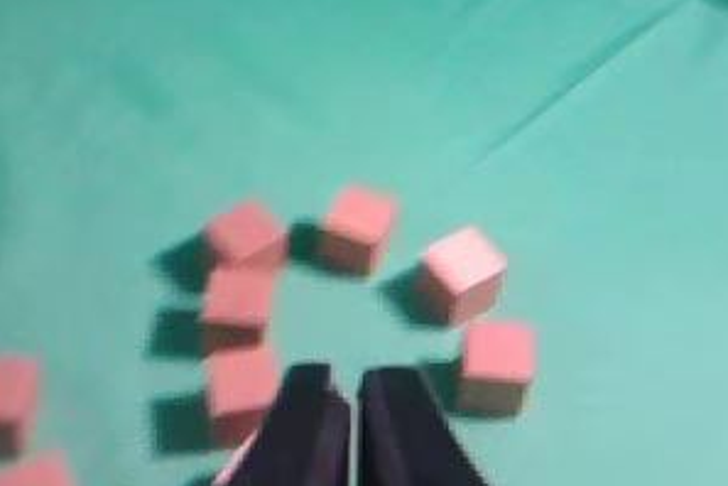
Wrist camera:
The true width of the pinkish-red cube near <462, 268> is 0.044m.
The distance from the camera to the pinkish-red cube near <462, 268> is 0.590m.
